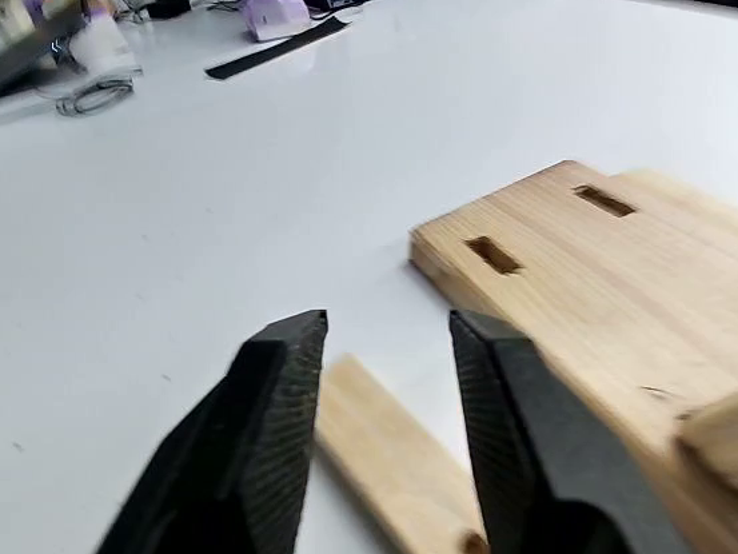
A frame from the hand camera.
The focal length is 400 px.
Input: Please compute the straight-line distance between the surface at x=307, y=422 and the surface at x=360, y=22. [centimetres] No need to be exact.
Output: About 80 cm
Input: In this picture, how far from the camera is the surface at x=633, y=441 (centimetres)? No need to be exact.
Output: About 15 cm
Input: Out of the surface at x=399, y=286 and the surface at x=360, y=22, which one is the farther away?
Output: The surface at x=360, y=22
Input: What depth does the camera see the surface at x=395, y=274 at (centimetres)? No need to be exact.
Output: About 27 cm
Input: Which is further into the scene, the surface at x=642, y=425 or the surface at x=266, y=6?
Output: The surface at x=266, y=6
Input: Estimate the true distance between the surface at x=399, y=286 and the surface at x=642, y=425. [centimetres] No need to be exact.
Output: About 14 cm
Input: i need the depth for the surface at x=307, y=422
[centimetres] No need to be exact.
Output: About 8 cm
